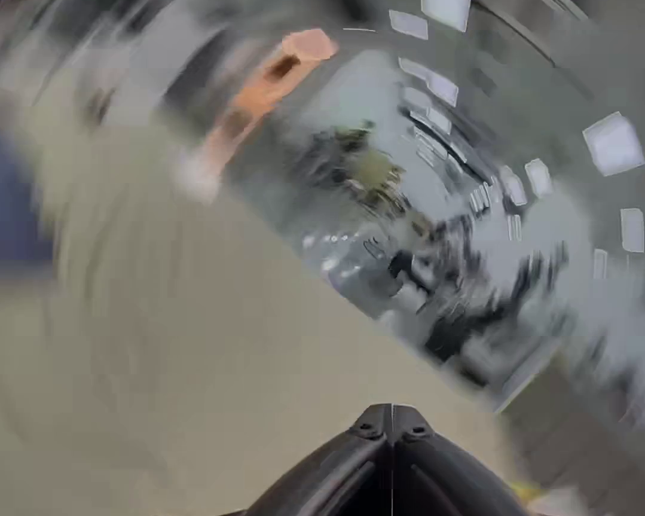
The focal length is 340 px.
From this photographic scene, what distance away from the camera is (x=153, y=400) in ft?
1.366

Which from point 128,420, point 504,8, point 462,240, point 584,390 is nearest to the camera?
point 128,420

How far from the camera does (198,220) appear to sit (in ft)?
3.163

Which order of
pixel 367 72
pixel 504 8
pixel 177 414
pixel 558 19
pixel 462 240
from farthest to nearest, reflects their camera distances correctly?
pixel 367 72
pixel 462 240
pixel 504 8
pixel 558 19
pixel 177 414

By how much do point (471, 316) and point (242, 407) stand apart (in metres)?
2.520

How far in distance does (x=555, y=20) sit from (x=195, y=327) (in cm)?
372.7

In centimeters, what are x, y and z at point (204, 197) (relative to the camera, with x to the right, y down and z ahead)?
(-39.5, -19.7, 108.6)

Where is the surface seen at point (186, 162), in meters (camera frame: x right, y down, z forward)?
(-0.462, -0.309, 1.065)

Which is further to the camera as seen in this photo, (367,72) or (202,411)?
(367,72)

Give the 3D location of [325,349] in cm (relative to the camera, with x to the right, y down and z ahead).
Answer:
(0.3, 21.8, 79.9)

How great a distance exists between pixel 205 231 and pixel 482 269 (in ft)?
13.228

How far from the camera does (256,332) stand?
703mm

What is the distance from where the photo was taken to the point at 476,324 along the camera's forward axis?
257.4 centimetres

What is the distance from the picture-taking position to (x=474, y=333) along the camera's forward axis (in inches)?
98.97

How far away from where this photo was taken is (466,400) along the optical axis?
942 mm

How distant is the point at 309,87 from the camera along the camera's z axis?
676.9 cm

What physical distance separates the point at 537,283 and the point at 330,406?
243.1 cm

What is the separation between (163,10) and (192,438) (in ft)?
9.252

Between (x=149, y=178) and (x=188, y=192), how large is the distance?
137 mm

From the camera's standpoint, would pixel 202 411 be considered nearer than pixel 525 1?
Yes

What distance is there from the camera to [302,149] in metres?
7.072

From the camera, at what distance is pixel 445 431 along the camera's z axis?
0.719 meters

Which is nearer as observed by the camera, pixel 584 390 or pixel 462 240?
pixel 584 390
